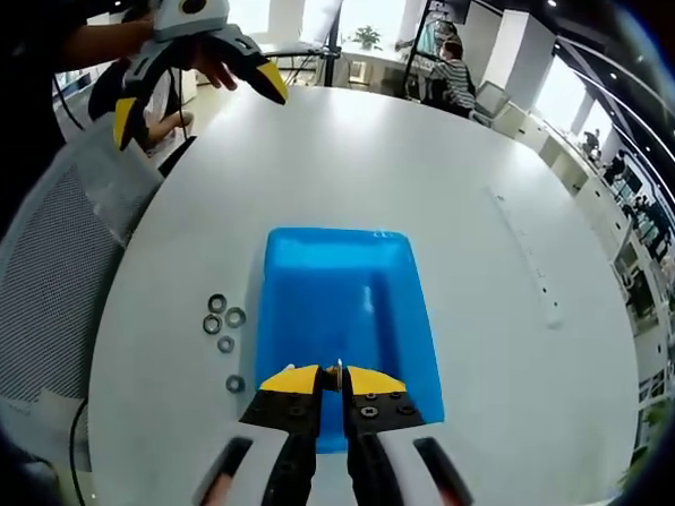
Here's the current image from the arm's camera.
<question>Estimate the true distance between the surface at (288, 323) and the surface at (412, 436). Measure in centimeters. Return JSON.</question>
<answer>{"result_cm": 16.2}</answer>
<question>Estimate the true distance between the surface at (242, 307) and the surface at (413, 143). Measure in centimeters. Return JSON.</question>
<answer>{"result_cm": 44.4}</answer>
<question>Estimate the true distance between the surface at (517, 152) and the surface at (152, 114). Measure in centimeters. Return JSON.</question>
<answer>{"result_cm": 125.3}</answer>
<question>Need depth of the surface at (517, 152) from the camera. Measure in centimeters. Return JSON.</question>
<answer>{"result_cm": 61.9}</answer>
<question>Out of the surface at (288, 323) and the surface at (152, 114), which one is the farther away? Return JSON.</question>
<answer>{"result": "surface at (152, 114)"}</answer>
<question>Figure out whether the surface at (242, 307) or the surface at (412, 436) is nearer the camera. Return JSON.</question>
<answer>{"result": "surface at (412, 436)"}</answer>
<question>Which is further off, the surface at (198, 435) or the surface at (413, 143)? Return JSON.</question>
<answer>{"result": "surface at (413, 143)"}</answer>
